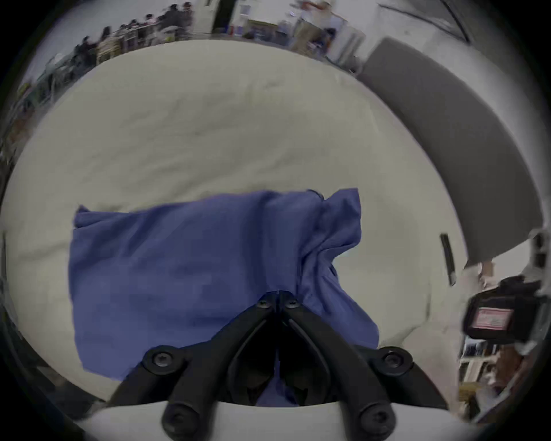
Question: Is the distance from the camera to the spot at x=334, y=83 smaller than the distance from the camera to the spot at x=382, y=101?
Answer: yes

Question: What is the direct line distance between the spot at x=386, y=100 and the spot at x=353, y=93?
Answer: 0.392 metres

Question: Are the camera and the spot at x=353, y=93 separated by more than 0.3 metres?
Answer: yes

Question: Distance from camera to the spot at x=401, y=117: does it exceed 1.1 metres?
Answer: no

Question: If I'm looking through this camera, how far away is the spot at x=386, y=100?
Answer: 0.650 metres

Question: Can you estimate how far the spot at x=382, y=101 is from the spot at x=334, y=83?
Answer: 0.486 metres

